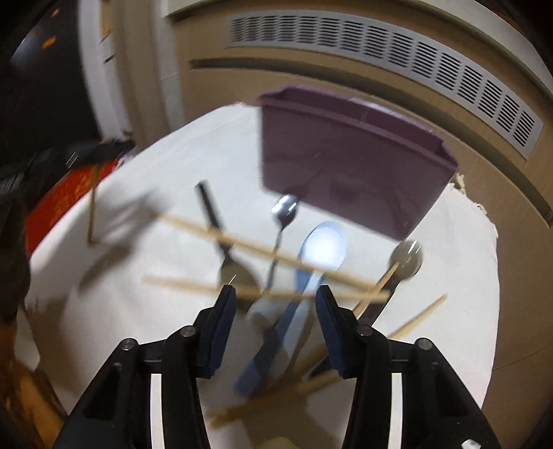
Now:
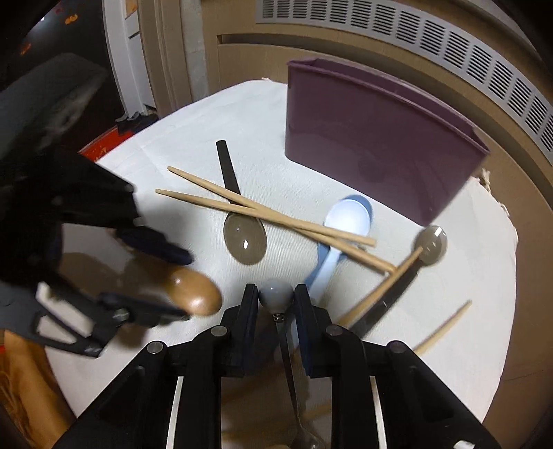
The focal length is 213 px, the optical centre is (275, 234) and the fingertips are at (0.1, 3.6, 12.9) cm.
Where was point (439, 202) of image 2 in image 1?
[412, 217]
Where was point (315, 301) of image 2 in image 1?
[299, 324]
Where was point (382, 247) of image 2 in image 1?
[360, 267]
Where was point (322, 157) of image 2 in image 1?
[296, 183]
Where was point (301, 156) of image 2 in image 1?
[276, 184]
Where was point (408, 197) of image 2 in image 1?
[381, 215]
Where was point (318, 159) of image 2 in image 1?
[292, 186]
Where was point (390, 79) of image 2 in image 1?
[357, 102]
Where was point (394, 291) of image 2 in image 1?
[374, 307]
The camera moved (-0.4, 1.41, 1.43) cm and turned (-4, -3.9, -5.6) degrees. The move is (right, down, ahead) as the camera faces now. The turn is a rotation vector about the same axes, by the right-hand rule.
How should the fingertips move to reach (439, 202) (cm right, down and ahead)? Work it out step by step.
In image 1: (412, 217)
Lens distortion: too large to triangulate
Depth by eye ≈ 14.9 cm
Right of the camera ≈ 14.8 cm
Down from the camera ≈ -3.0 cm
Offset = (right, down, depth) - fingertips = (14.8, -3.0, 14.9) - (0.1, 3.6, 12.9) = (14.7, -6.6, 2.0) cm
Between the fingers? no
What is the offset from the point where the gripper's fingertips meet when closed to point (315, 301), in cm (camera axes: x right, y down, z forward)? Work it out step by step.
In image 1: (299, 324)
Lens distortion: too large to triangulate
Depth by eye ≈ 13.1 cm
Right of the camera ≈ 2.6 cm
Down from the camera ≈ 4.3 cm
Offset = (right, down, depth) - fingertips = (2.6, 4.3, 13.1) - (0.1, 3.6, 12.9) = (2.5, 0.7, 0.2) cm
Between the fingers? maybe
